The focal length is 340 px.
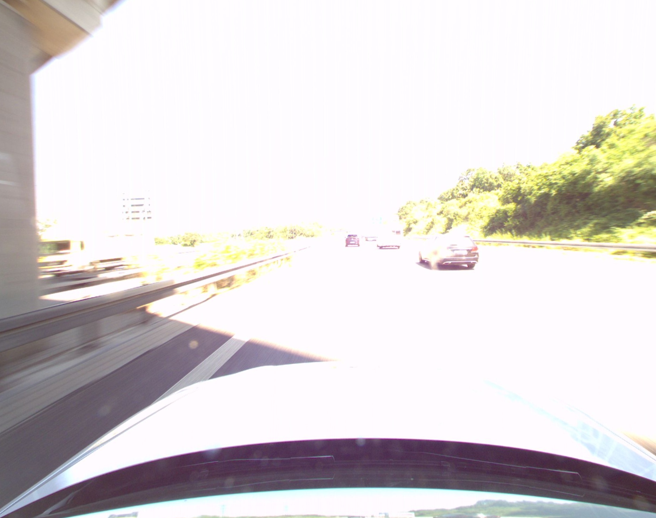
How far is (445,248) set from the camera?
12891 mm

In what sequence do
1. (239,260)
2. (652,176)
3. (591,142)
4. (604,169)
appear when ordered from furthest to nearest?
(591,142), (604,169), (652,176), (239,260)

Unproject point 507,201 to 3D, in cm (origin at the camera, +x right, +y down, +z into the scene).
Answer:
(2192, -701, 3962)

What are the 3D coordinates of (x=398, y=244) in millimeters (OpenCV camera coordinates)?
(6970, -1477, 32986)

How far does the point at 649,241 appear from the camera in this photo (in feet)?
53.2

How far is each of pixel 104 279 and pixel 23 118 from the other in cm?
446

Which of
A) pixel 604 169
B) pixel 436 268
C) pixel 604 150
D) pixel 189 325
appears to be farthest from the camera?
pixel 604 150

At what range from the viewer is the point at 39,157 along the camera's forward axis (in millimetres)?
4920

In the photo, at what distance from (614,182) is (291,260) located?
872 inches

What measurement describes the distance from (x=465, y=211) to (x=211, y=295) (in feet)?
188

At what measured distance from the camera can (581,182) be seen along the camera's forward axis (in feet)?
81.0

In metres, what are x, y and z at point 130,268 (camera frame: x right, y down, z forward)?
(-5.47, 0.22, 9.95)

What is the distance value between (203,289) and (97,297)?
4357mm

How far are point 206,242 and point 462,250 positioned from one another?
875cm

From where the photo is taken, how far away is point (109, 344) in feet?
17.1

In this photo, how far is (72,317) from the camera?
441 centimetres

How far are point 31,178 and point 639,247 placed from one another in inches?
821

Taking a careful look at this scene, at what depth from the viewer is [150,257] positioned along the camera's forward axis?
987 centimetres

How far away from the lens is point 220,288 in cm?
1003

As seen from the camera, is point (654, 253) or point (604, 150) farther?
point (604, 150)

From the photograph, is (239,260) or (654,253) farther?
(654,253)

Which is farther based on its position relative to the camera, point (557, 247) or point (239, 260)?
point (557, 247)

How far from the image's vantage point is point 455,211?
194ft
